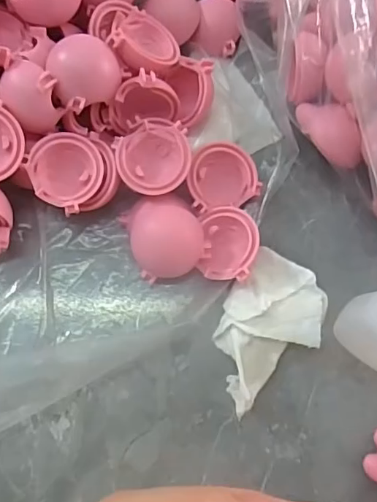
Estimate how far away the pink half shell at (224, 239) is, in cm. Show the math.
Endpoints: (228, 206), (228, 280)
Physical span: about 3.0 cm
Span in the image = 280 - 206 = 74 px
Focal length: about 500 px
Depth = focal length * physical span / span in the image = 500 * 3.0 / 74 = 20.3 cm
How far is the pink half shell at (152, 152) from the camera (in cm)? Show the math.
Endpoints: (114, 157), (192, 157)
Physical span: about 3.2 cm
Span in the image = 192 - 114 = 78 px
Depth = focal length * physical span / span in the image = 500 * 3.2 / 78 = 20.5 cm
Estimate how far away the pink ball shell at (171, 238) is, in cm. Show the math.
Endpoints: (167, 195), (167, 279)
Physical span: about 3.4 cm
Span in the image = 279 - 195 = 84 px
Depth = focal length * physical span / span in the image = 500 * 3.4 / 84 = 20.2 cm
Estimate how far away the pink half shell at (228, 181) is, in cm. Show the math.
Endpoints: (186, 185), (261, 185)
Physical span: about 3.1 cm
Span in the image = 261 - 186 = 75 px
Depth = focal length * physical span / span in the image = 500 * 3.1 / 75 = 20.7 cm
